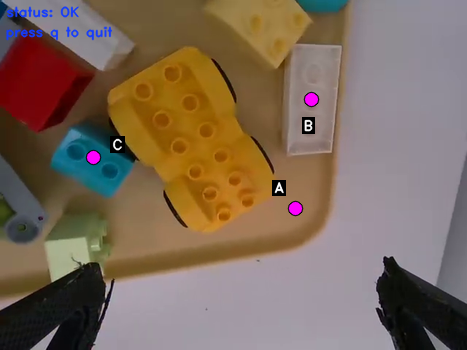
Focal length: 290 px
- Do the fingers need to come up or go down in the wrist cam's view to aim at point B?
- Up.
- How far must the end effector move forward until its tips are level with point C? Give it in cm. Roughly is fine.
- 5 centimetres.
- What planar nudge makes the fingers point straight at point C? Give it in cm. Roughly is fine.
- 7 centimetres left, 2 centimetres up.
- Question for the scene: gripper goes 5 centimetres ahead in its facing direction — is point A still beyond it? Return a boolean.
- True
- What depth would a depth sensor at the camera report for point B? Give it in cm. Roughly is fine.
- 17 centimetres.
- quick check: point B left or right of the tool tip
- Right.
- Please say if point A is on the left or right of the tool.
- Right.
